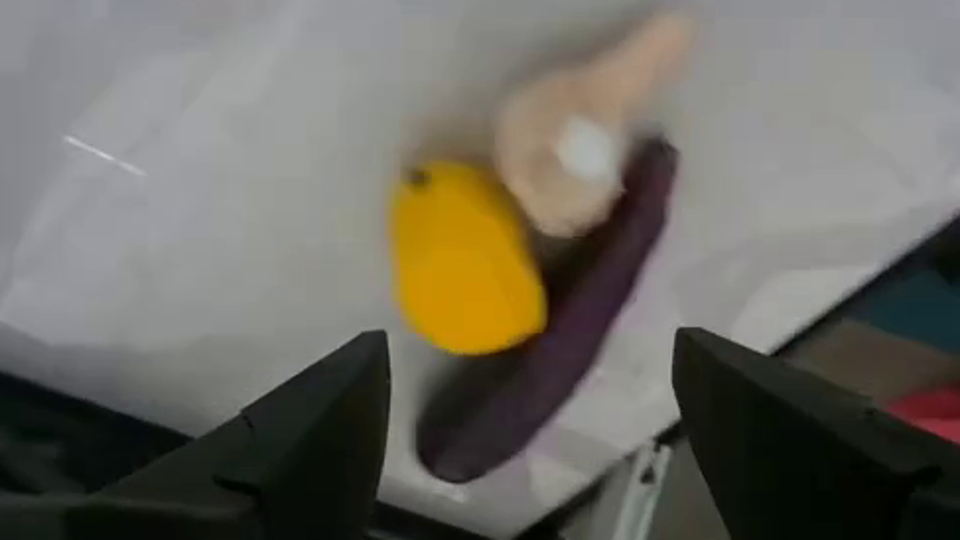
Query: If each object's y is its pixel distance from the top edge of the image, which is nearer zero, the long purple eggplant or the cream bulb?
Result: The cream bulb
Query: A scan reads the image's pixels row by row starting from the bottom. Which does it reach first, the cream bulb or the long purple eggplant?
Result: The long purple eggplant
